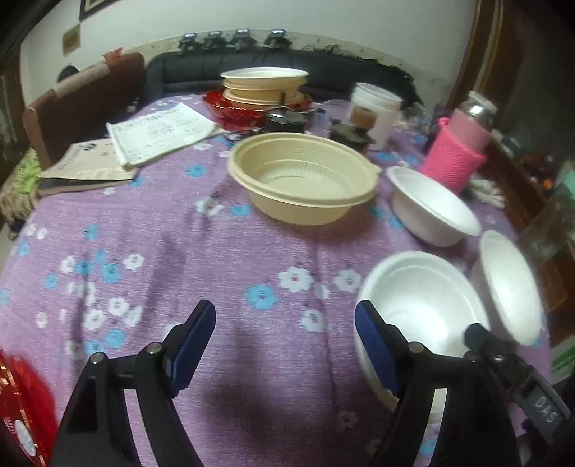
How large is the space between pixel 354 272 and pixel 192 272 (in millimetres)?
139

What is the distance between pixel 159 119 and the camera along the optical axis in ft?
1.081

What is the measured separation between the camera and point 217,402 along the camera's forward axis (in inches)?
4.48

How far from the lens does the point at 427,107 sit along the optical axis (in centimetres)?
111.9

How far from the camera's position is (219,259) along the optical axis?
18.1 cm

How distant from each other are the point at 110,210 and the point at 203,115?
0.262 meters

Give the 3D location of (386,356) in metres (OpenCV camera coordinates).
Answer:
(0.039, 0.043, 0.070)

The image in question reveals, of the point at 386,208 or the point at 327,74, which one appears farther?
the point at 327,74

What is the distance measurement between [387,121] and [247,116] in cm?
22.8

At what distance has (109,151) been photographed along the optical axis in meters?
0.254

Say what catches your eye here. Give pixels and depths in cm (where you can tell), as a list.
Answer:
- smaller white bowl (431, 208)
- red plate (21, 412)
- large white bowl (510, 283)
- beige bowl (302, 176): 26.0 cm
- white tub (373, 107)
- purple flowered tablecloth (179, 251): 17.9 cm

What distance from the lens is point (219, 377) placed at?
0.410ft

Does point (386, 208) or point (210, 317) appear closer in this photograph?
point (210, 317)

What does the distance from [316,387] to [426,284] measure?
12.2cm

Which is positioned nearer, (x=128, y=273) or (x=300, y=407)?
(x=300, y=407)

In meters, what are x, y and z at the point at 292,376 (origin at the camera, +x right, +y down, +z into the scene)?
(0.005, 0.091, 0.131)

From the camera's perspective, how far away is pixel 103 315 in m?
0.131

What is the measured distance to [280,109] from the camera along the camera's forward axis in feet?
0.864
